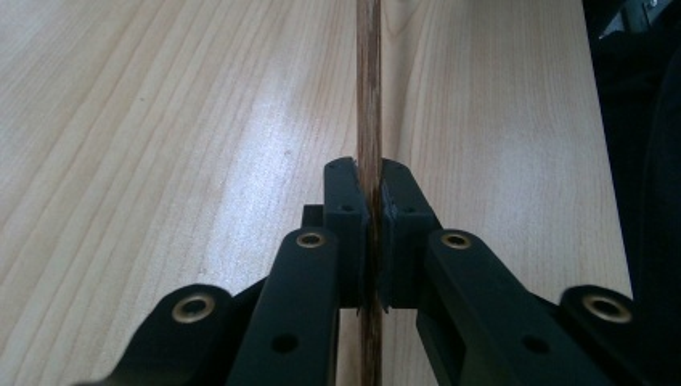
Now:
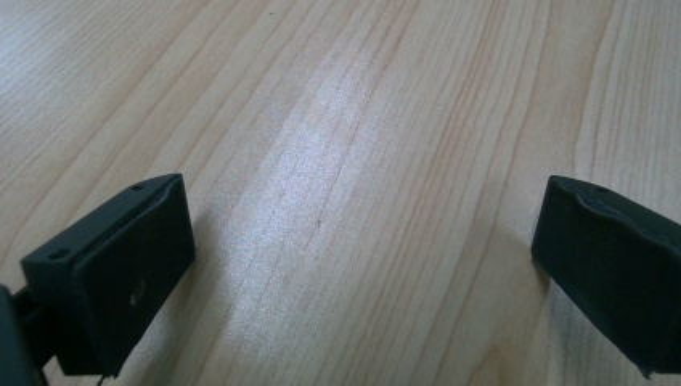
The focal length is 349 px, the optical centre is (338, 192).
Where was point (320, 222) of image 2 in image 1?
[202, 268]
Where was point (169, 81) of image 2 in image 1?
[59, 176]
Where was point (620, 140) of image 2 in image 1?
[429, 152]
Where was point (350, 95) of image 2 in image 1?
[216, 158]
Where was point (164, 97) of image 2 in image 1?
[56, 191]
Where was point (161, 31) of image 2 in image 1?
[45, 133]
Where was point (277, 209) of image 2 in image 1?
[165, 266]
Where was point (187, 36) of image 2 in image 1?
[69, 133]
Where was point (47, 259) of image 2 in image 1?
on the gripper
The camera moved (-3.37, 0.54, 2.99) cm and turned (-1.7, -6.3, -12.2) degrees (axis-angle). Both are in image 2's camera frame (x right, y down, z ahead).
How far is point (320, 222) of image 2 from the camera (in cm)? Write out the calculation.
In image 1: (202, 268)
Lens distortion: small
Corrected for the turn = (202, 268) rotated by (1.7, 6.3, 12.2) degrees = (234, 230)
Shift in x = 234 - 320 = -86 px
Pixels from centre = 234 - 338 = -104 px
Depth = (focal length · move right - pixels from centre · move ahead) / shift = (349 · (-3.37) - (-104) · 2.99) / (-86) = (-1176.13 - (-310.96)) / (-86) = -865.17 / (-86) = 10.1 cm
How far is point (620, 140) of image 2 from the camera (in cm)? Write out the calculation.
In image 1: (429, 152)
Lens distortion: small
Corrected for the turn = (429, 152) rotated by (1.7, 6.3, 12.2) degrees = (479, 165)
Shift in x = 479 - 620 = -141 px
Pixels from centre = 479 - 338 = 141 px
Depth = (focal length · move right - pixels from centre · move ahead) / shift = (349 · (-3.37) - 141 · 2.99) / (-141) = (-1176.13 - 421.59) / (-141) = -1597.72 / (-141) = 11.3 cm
